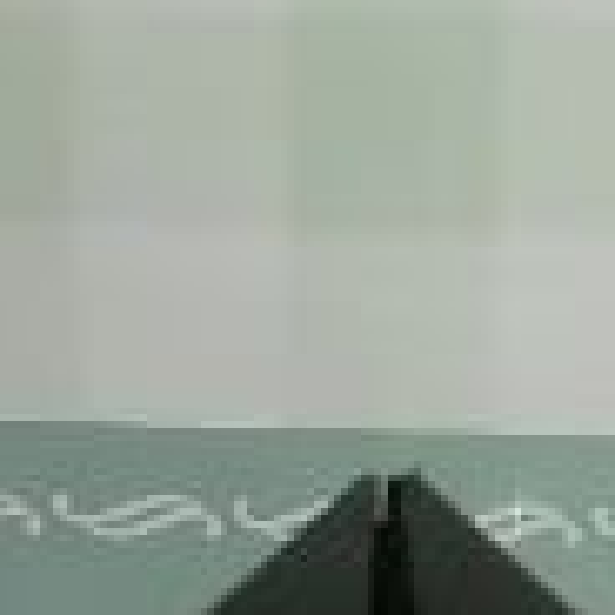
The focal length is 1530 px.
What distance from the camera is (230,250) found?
0.298 metres

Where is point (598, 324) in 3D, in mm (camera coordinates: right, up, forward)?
(56, -3, 296)

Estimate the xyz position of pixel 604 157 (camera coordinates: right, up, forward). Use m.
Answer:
(0.056, 0.029, 0.288)

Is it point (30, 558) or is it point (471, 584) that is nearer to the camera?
point (471, 584)

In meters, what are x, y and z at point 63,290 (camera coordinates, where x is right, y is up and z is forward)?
(-0.048, 0.003, 0.303)

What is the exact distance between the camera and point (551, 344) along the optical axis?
0.298 metres

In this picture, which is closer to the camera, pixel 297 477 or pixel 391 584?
pixel 391 584

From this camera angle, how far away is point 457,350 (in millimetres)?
299

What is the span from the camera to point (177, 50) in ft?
0.948

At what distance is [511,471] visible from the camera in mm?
305

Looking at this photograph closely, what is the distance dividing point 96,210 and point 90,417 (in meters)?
0.042

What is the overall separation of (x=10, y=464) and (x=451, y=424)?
89 mm

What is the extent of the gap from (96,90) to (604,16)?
97mm

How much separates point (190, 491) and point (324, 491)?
27 mm

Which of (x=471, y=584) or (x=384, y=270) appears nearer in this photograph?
(x=471, y=584)

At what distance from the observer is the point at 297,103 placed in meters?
0.290

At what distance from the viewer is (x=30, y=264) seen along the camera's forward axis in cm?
30.2

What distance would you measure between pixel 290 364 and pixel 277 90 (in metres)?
0.054

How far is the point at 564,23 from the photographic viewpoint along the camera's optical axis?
28.2 centimetres

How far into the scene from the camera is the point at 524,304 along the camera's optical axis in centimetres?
29.6

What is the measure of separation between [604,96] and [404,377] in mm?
67
